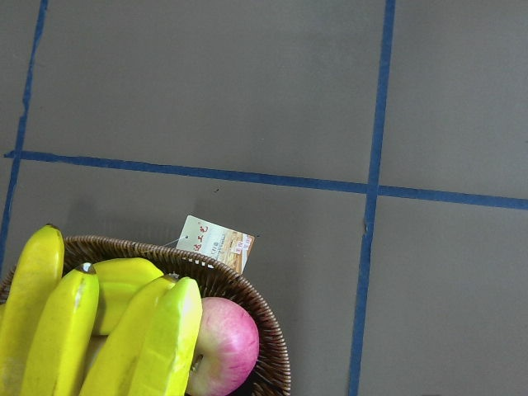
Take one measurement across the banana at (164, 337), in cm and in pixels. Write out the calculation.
Physical span: about 3.7 cm
Edges: (146, 333), (194, 345)
Span in the image = sqrt((194 - 146)^2 + (345 - 333)^2) = 49 px
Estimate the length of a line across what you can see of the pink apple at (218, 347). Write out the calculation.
Physical span: about 5.4 cm
Edges: (197, 344), (258, 355)
Span in the image = sqrt((258 - 197)^2 + (355 - 344)^2) = 62 px
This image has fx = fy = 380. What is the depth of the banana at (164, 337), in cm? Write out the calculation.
Depth = focal length * physical span / span in the image = 380 * 3.7 / 49 = 28.7 cm
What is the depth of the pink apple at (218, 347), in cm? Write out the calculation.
Depth = focal length * physical span / span in the image = 380 * 5.4 / 62 = 33.1 cm
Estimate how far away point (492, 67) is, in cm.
37.5
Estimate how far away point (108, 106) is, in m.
0.430
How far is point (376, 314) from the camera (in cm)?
37.1
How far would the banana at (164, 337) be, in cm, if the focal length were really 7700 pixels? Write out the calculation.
Depth = focal length * physical span / span in the image = 7700 * 3.7 / 49 = 581.4 cm
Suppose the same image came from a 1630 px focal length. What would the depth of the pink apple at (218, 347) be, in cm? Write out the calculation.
Depth = focal length * physical span / span in the image = 1630 * 5.4 / 62 = 142.0 cm
